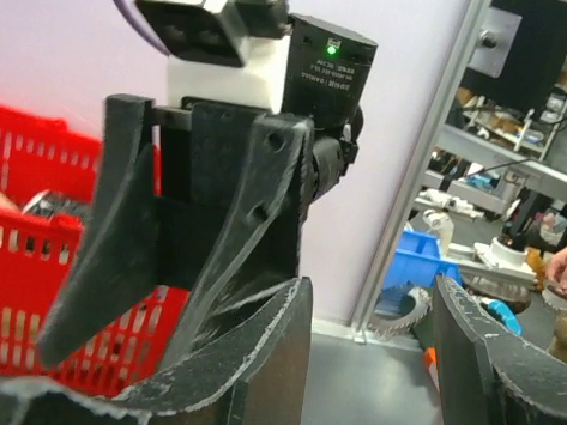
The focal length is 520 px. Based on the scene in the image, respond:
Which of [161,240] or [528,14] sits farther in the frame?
[528,14]

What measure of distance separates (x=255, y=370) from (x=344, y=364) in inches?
32.84

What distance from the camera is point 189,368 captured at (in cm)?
8.6

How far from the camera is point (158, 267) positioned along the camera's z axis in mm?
283

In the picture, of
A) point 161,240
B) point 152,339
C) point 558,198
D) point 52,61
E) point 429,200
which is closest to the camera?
point 161,240

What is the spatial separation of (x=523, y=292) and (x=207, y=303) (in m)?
1.41

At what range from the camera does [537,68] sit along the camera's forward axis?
2.931 ft

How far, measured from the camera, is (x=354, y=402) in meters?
0.79

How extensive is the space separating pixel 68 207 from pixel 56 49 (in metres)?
0.24

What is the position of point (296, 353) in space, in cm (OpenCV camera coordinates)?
(0.3, 3.2, 11.8)

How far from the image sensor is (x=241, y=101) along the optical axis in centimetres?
26.3

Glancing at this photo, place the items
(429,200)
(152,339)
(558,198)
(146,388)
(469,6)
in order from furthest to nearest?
(429,200), (558,198), (469,6), (152,339), (146,388)

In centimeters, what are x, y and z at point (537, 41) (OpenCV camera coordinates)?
(46.2, -31.6, 88.3)

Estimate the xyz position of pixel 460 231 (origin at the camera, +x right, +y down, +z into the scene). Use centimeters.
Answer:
(55.7, 6.0, 156.3)

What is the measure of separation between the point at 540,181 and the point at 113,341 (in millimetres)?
770

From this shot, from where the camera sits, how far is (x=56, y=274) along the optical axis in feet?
1.99

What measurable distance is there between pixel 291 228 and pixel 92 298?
9.0cm

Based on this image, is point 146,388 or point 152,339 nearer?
point 146,388

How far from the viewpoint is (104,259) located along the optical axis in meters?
0.24

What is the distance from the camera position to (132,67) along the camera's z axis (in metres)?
0.84

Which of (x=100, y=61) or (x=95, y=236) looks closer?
(x=95, y=236)

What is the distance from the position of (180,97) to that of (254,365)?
0.702 ft

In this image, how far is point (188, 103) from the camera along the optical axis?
0.27 m
